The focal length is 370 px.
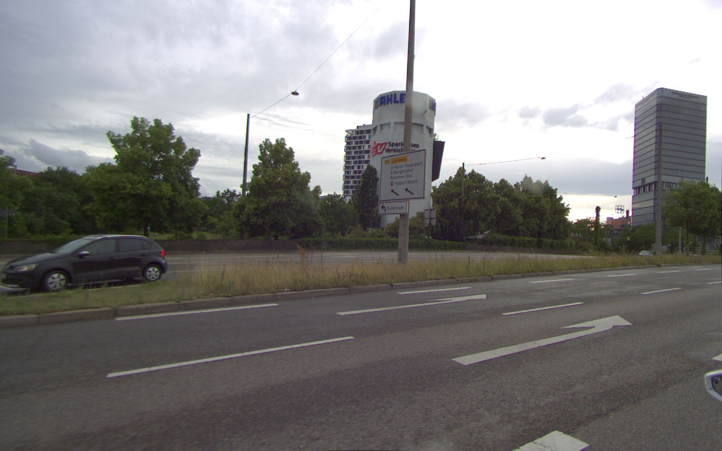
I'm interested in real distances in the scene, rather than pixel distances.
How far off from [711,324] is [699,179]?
56083 millimetres

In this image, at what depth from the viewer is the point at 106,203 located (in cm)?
2549

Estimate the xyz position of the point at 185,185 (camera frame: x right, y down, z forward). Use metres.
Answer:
(-14.31, -3.31, 29.71)

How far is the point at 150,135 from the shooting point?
2693 centimetres

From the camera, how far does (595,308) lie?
749 cm

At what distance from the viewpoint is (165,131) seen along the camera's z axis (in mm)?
28371

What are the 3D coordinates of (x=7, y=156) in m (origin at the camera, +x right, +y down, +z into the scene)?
(-22.62, -4.38, 23.51)

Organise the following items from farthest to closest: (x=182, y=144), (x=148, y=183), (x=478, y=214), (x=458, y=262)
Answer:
(x=478, y=214)
(x=182, y=144)
(x=148, y=183)
(x=458, y=262)

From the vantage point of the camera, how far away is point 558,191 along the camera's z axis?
232 feet

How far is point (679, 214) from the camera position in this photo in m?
40.1

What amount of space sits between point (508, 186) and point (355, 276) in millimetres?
51445

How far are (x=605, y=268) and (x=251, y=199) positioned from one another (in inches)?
982

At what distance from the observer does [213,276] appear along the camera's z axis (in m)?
9.65

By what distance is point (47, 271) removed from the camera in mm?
9501

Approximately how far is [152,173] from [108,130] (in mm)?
4164

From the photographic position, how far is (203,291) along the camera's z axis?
27.8 feet

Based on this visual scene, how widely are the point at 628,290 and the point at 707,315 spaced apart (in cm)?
336

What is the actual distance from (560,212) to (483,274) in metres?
65.2

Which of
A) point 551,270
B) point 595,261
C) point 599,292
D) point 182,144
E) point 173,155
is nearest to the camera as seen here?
point 599,292

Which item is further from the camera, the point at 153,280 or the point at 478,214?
the point at 478,214

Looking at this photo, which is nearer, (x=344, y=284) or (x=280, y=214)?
(x=344, y=284)

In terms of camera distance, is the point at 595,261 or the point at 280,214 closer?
the point at 595,261

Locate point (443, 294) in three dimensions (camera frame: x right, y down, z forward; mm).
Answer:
(1989, 1582, 9231)
